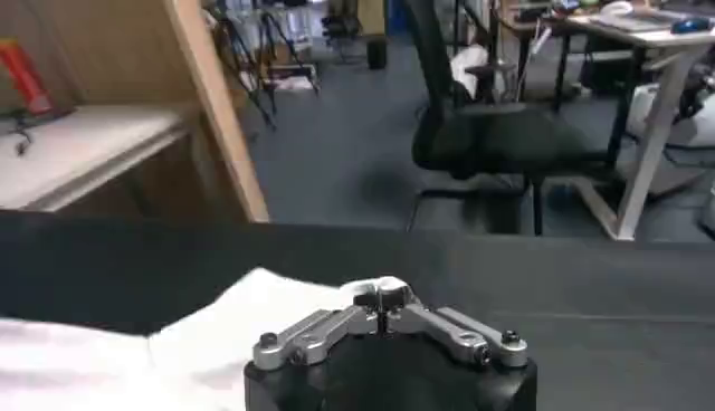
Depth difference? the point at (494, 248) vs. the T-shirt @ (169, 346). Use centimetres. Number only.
6.7
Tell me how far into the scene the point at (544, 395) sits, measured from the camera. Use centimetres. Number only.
23.3
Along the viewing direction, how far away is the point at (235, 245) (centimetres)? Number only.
41.5
